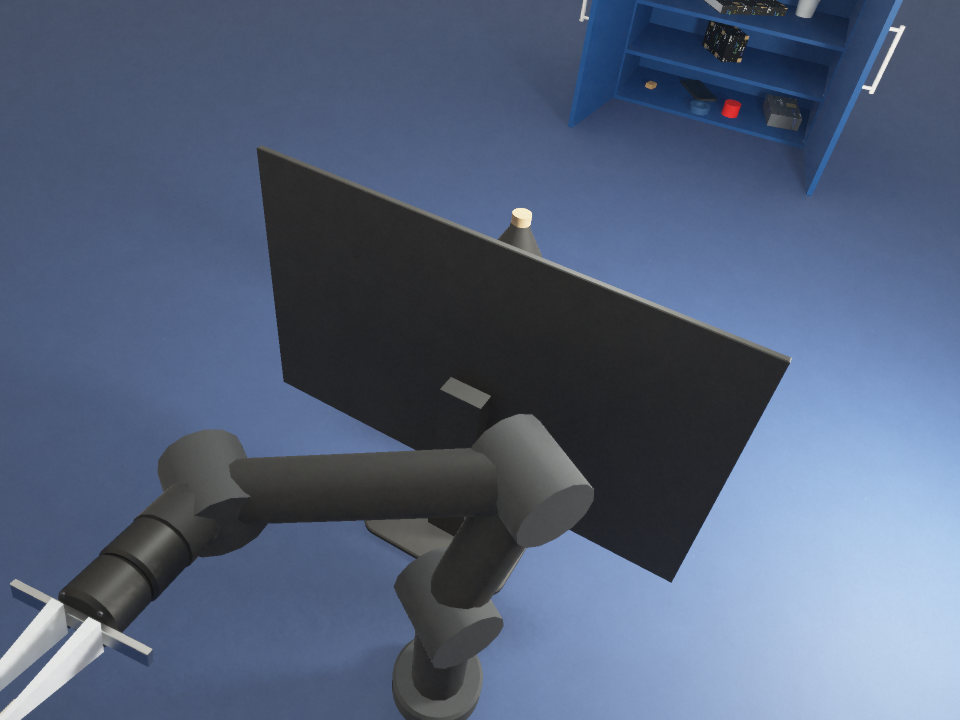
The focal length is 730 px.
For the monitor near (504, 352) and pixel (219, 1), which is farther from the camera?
My answer is pixel (219, 1).
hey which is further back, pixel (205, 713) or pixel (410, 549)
That would be pixel (410, 549).
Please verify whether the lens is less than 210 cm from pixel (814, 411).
Yep.
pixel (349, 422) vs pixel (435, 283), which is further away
Pixel (349, 422) lies farther out.
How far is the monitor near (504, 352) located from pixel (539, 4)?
Roughly 242 cm in a straight line.
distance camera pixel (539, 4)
It's roughly 280 cm from the lens.
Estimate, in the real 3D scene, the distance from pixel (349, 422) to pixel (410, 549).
Best guess: 26 cm.
